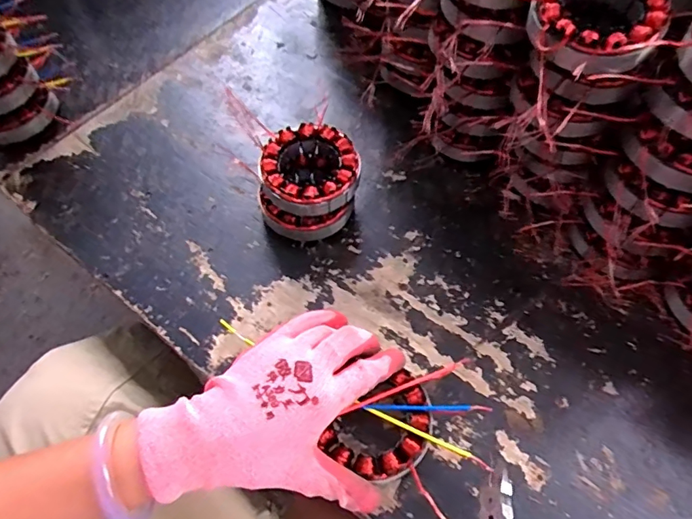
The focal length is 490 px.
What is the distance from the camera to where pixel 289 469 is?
298 millimetres

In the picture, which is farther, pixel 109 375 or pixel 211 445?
pixel 109 375

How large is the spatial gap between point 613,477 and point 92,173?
54.2cm

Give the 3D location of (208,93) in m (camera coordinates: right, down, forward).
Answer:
(-0.155, -0.186, 0.557)

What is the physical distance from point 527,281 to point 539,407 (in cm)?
11.2

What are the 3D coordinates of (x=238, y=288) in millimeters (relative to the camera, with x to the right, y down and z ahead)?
(-96, 26, 435)

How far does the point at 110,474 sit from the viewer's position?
276 mm

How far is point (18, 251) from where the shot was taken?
117.0 centimetres

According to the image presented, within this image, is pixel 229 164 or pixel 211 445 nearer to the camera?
pixel 211 445

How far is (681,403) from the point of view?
37.7cm

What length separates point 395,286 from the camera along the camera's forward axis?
0.44 metres

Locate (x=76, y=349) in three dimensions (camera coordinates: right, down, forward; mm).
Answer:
(-245, 83, 443)

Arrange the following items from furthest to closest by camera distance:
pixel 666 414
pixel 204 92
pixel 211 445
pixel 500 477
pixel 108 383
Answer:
pixel 204 92 > pixel 108 383 > pixel 666 414 > pixel 500 477 > pixel 211 445

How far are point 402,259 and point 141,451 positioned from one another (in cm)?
26.8

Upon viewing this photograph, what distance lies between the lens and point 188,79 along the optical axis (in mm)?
573

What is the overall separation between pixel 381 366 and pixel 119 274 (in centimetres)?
26.3

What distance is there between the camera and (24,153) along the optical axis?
519mm

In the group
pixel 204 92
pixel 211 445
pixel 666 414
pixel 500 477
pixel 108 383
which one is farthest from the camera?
pixel 204 92

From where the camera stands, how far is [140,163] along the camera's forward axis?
0.51 meters

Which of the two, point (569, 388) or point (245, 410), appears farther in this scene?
point (569, 388)

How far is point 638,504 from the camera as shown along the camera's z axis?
0.34 m

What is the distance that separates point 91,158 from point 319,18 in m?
0.32

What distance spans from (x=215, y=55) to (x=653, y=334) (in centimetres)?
54.0
